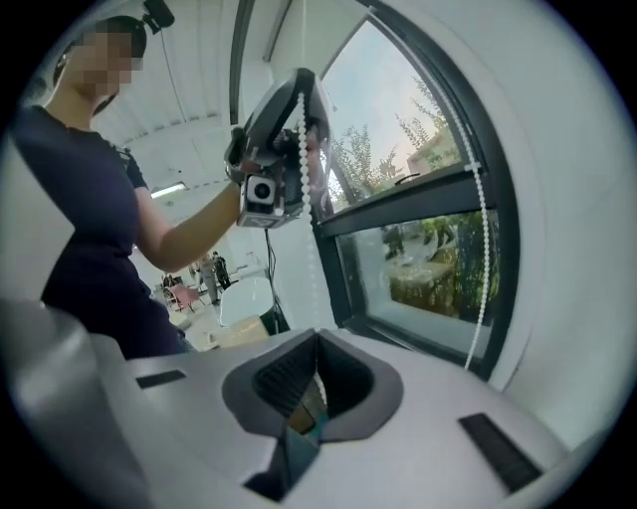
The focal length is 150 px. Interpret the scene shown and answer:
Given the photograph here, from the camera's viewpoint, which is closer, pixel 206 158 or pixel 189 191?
pixel 206 158

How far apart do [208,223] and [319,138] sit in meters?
0.236

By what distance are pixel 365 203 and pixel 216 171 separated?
3.188 m

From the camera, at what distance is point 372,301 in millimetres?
964

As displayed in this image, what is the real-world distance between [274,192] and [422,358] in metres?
0.196

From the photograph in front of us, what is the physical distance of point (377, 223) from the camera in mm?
457

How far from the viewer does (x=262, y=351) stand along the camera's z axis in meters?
0.072

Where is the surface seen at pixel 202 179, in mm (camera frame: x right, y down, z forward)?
(-2376, -1563, 2362)

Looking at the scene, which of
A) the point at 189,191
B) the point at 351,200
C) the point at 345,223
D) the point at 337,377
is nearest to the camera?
the point at 337,377

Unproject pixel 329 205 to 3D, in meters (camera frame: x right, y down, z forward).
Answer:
(0.054, -0.294, 0.825)

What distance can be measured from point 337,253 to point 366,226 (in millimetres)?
369

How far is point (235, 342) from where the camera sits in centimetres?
79.7

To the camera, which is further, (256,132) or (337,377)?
(256,132)

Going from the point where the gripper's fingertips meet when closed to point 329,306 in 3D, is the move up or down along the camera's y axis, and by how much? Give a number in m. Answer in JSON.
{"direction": "down", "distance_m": 0.245}

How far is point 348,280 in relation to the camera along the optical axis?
2.989 feet

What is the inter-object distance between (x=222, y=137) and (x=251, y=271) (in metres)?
2.147

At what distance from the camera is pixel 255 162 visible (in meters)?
0.152

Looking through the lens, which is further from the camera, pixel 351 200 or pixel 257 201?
pixel 351 200

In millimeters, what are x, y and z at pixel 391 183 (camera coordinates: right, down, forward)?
(314, -324, 586)

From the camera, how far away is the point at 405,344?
56.9 centimetres

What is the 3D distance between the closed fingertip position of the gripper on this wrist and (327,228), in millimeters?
665

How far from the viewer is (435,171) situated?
0.252 metres

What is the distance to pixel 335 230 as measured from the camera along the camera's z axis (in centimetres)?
68.2

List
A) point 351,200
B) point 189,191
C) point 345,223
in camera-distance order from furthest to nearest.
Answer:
point 189,191 > point 351,200 > point 345,223

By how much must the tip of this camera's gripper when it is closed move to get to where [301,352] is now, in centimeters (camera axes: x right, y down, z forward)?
(-0.6, 0.9, -2.0)

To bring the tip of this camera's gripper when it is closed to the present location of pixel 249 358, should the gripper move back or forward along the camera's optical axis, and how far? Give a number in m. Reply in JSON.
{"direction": "back", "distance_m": 0.042}

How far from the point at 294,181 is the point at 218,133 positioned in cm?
250.7
